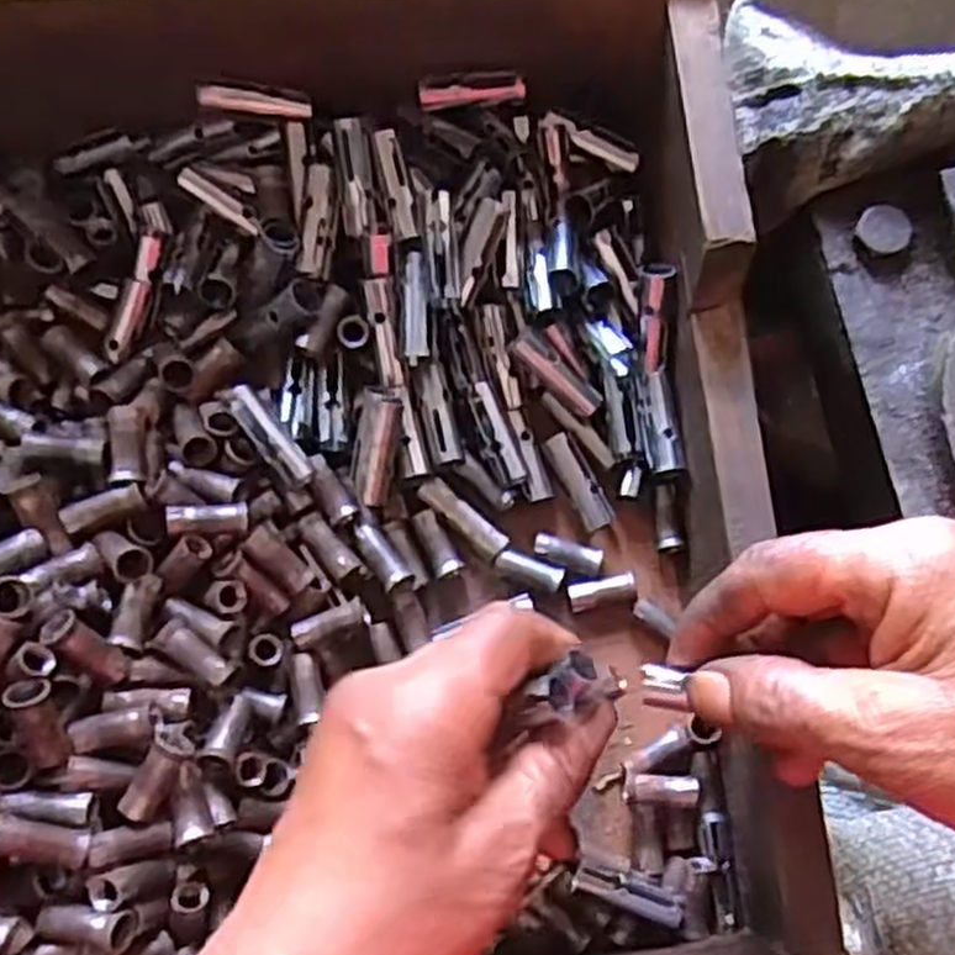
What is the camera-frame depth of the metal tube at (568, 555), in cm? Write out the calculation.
Opposite edges: (533, 544), (604, 568)
Actual span across the line of sight: about 2.7 cm
Apparent span = sqrt((604 - 533)^2 + (568 - 544)^2) = 75 px
Focal length: about 970 px
Distance = focal length * actual span / apparent span = 970 * 2.7 / 75 = 34.9 cm
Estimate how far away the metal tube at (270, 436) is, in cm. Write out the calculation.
Opposite edges: (231, 388), (308, 484)
Actual span across the line of sight: about 4.1 cm
Apparent span = sqrt((308 - 231)^2 + (484 - 388)^2) = 123 px
Distance = focal length * actual span / apparent span = 970 * 4.1 / 123 = 32.3 cm
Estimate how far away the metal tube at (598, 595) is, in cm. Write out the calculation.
Opposite edges: (568, 600), (637, 584)
Actual span across the line of sight: about 2.5 cm
Apparent span = sqrt((637 - 568)^2 + (600 - 584)^2) = 71 px
Distance = focal length * actual span / apparent span = 970 * 2.5 / 71 = 34.2 cm
